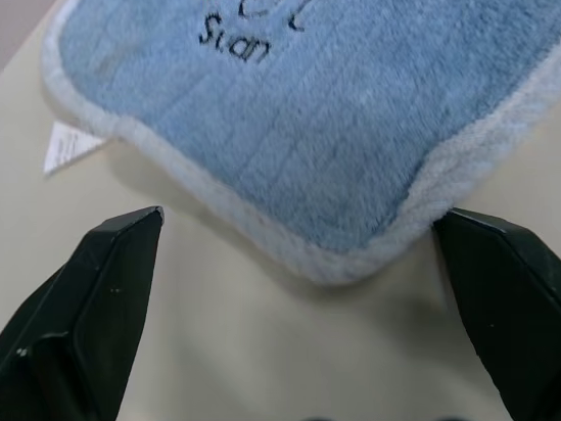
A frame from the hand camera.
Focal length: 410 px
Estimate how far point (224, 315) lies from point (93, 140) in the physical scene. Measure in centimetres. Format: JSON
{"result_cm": 9.9}

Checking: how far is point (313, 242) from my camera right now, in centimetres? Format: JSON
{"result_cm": 11.1}

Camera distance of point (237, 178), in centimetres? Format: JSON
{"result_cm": 12.6}

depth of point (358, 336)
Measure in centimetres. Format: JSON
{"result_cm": 10.2}

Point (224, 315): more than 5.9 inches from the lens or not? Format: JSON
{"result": false}

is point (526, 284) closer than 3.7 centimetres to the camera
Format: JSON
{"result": false}

